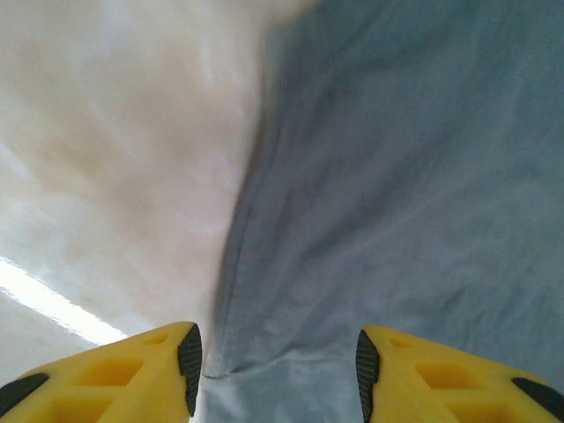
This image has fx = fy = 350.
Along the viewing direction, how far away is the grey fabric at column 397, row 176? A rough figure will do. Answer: about 206 millimeters
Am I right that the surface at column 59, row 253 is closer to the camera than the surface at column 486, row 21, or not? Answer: yep
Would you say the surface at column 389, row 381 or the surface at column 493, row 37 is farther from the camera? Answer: the surface at column 493, row 37
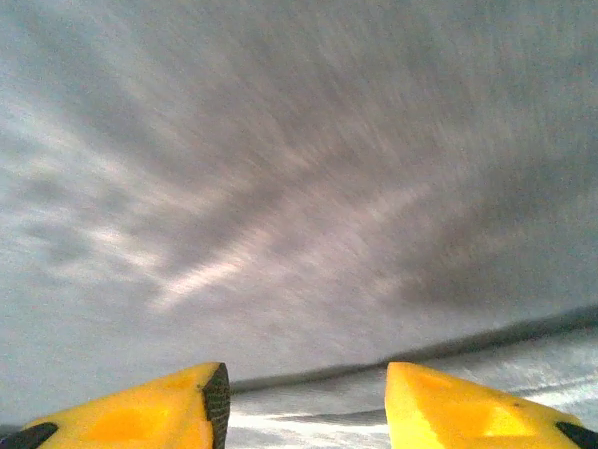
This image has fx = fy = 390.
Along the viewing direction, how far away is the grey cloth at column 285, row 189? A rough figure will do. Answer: about 100 millimeters
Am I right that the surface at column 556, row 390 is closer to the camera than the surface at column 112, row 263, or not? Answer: yep
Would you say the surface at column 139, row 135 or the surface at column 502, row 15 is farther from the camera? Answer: the surface at column 139, row 135
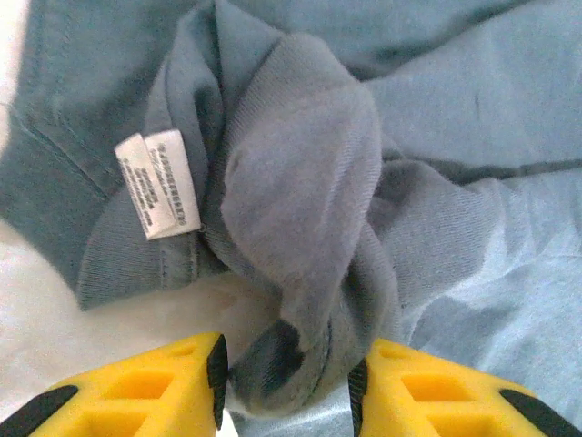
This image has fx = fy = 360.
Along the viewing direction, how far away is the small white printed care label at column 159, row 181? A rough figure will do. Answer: about 94 millimeters
